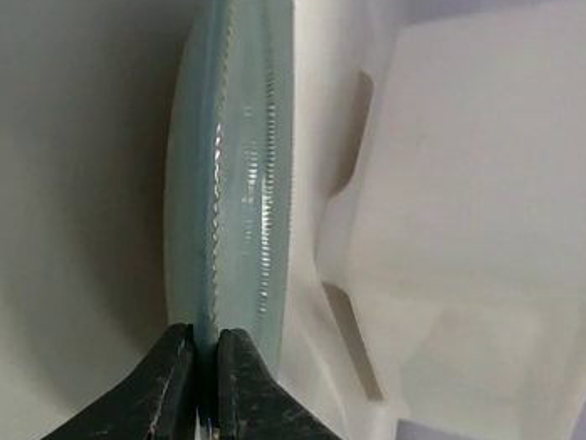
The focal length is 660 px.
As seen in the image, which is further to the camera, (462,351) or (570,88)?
(462,351)

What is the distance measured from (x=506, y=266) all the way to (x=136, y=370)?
300 millimetres

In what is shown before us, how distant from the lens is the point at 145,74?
0.738 feet

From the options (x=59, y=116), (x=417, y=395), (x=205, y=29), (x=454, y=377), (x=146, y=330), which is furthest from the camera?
(x=417, y=395)

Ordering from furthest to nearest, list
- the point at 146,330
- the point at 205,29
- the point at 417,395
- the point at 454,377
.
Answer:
the point at 417,395 > the point at 454,377 > the point at 146,330 > the point at 205,29

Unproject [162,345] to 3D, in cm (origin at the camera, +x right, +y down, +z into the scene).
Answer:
(-2.5, 2.4, 12.4)

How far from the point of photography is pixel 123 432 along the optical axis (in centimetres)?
8.2

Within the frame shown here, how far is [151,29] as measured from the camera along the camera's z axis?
228mm

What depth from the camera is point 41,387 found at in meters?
0.18

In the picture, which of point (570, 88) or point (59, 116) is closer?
point (59, 116)

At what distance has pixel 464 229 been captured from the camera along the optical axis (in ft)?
1.28

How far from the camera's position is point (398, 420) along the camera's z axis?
82.6cm

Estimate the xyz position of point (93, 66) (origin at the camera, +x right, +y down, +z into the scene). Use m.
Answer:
(-0.060, -0.046, 0.196)

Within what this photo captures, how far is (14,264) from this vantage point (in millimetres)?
166

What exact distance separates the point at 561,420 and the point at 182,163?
16.59 inches

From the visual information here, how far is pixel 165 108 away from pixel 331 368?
0.30 m

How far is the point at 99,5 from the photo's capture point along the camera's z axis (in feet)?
0.65

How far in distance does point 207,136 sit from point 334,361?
0.37 m

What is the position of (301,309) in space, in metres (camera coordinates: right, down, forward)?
(0.005, 0.055, 0.403)

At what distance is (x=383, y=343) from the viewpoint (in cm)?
48.1

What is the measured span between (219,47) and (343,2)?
1.077ft

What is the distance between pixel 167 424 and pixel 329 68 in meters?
0.37

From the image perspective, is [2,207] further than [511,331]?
No
